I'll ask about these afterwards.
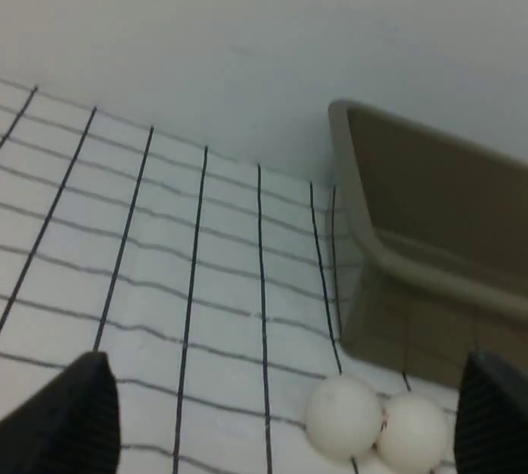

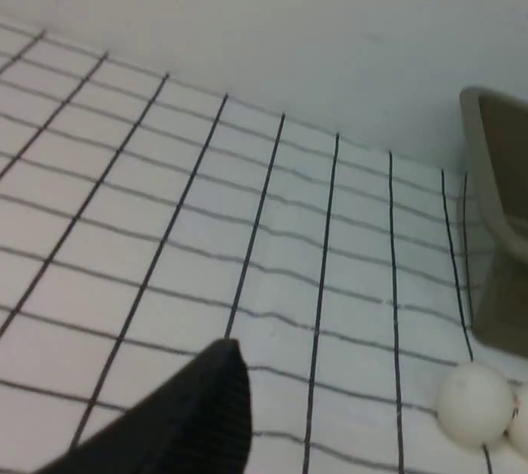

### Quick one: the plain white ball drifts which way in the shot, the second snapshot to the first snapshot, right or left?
left

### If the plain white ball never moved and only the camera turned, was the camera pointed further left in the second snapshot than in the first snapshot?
yes

